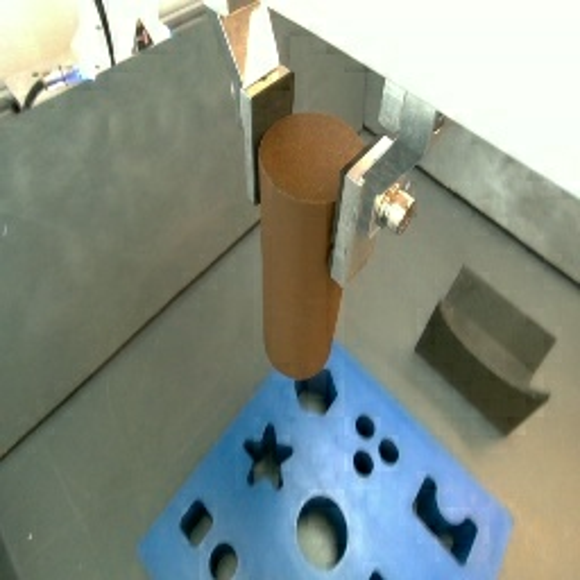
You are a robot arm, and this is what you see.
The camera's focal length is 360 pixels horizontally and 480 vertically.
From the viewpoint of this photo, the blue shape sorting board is 0.33 metres away.
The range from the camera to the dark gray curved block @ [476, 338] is 0.45 metres.
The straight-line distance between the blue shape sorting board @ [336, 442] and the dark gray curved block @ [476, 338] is 0.24 metres.
